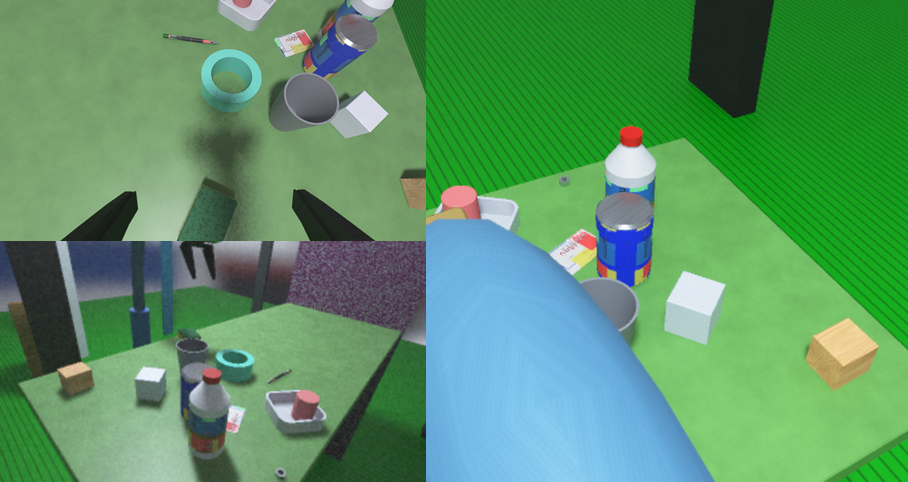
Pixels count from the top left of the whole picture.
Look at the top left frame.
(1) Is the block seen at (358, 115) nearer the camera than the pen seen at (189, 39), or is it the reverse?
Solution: That would be the block.
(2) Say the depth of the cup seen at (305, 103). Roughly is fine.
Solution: The cup seen at (305, 103) sits about 338 mm away.
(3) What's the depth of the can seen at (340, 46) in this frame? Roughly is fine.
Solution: It's 307 mm away.
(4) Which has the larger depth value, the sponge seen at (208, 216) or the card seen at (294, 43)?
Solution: The card sits farther back.
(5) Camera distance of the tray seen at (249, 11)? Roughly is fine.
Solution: It's about 437 mm away.
